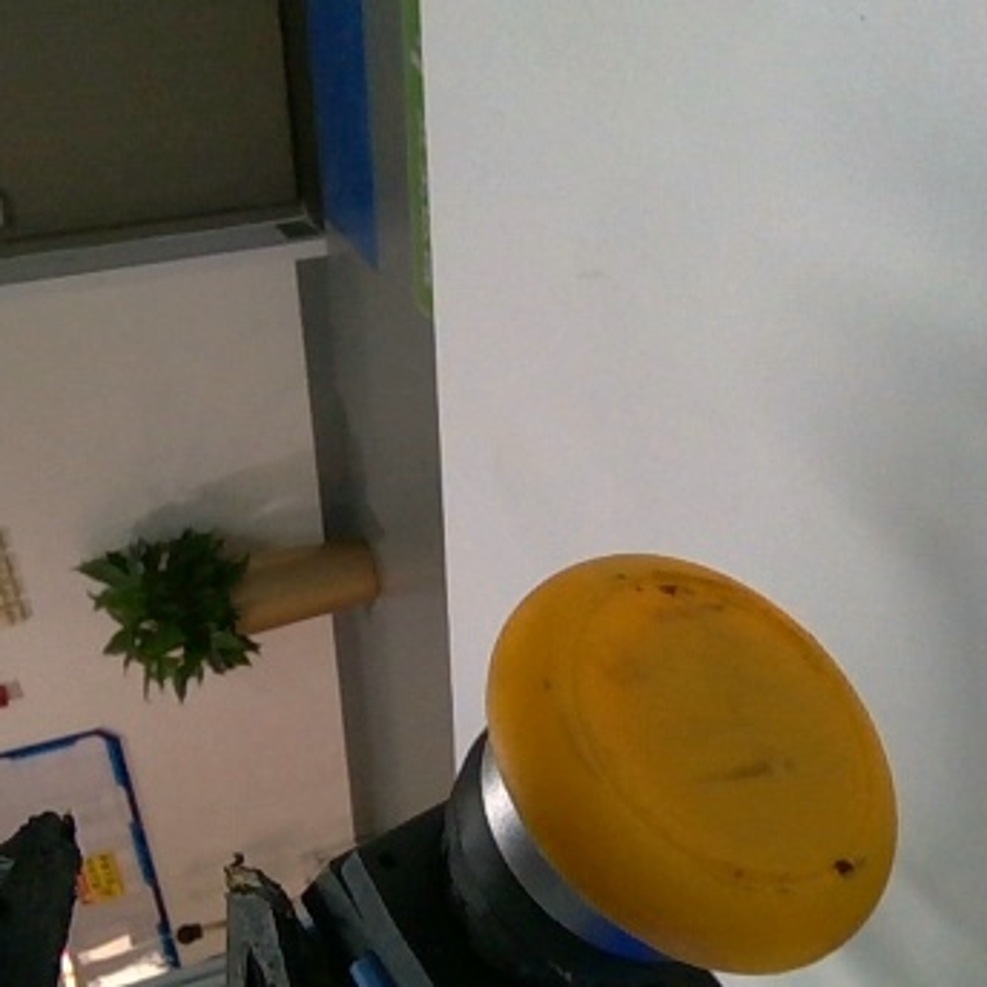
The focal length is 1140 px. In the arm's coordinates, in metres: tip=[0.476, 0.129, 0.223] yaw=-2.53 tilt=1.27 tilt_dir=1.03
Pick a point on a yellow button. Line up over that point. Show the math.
Yellow button: at (692, 761)
Going straight down, the gripper lands at: (523, 841)
Offset right in the picture ≈ 0.003 m
Offset up in the picture ≈ 0.015 m
Picture right, in the arm's axes = (cos(yaw), sin(yaw)) = (cos(-2.53), sin(-2.53)) = (-0.819, -0.574)
Picture up, in the arm's axes = (-sin(yaw), cos(yaw)) = (0.574, -0.819)
Move = offset right * picture right + offset up * picture up = 0.003 * (-0.819, -0.574) + 0.015 * (0.574, -0.819) = (0.006, -0.014) m
New position = tip + move = (0.476, 0.129) + (0.006, -0.014) = (0.482, 0.115) m
Distance to move = sqrt(0.006^2 + (-0.014)^2) = 0.015 m
Lined up already (within 0.02 m)? 0.015 < 0.02, so yes
